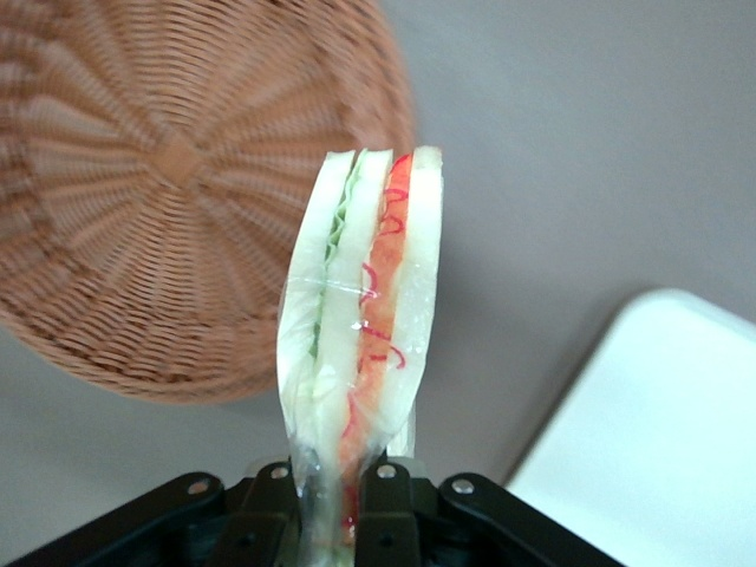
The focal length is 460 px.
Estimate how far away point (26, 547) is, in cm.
39.5
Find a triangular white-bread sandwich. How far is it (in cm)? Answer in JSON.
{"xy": [358, 306], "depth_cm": 14.0}
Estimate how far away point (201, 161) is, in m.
0.287
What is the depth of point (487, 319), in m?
0.311
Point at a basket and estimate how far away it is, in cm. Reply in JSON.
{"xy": [169, 129], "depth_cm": 28.4}
